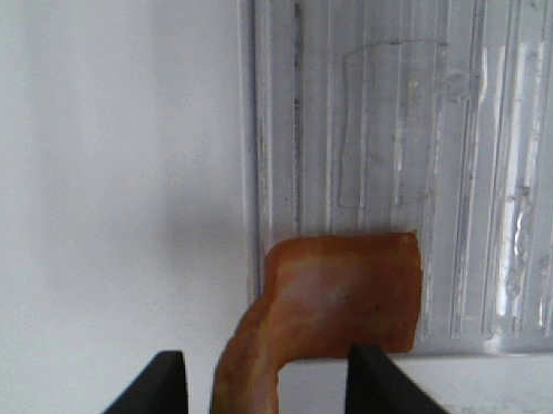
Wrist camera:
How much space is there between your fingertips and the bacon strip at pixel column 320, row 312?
67 mm
